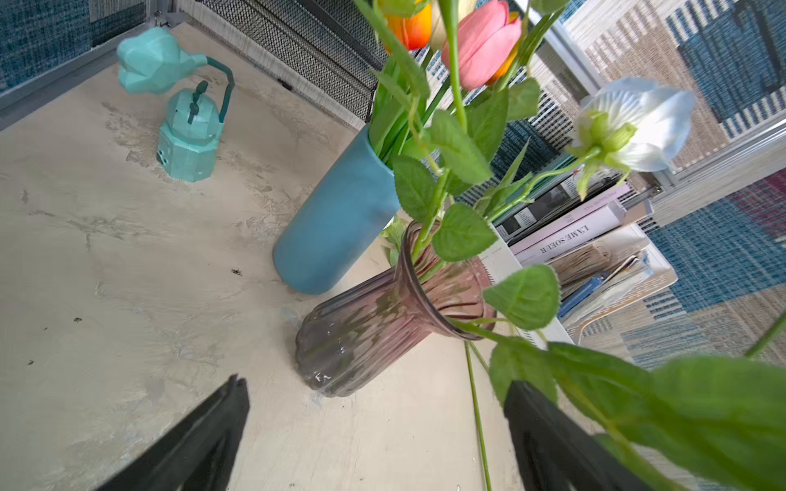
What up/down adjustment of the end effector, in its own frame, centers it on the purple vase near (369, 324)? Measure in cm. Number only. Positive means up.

-8.0

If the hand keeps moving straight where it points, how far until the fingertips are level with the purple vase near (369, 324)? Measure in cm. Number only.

11.6

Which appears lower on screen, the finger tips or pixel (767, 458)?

pixel (767, 458)

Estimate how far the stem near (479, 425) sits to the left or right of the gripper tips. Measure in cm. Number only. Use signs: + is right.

15.2

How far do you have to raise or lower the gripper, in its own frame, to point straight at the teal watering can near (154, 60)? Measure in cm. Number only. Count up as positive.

10.5

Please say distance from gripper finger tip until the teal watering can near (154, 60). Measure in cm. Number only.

24.5

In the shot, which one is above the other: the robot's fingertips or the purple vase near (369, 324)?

the purple vase near (369, 324)

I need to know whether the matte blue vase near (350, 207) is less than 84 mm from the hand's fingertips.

no

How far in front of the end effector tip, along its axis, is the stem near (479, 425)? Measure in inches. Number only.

7.6

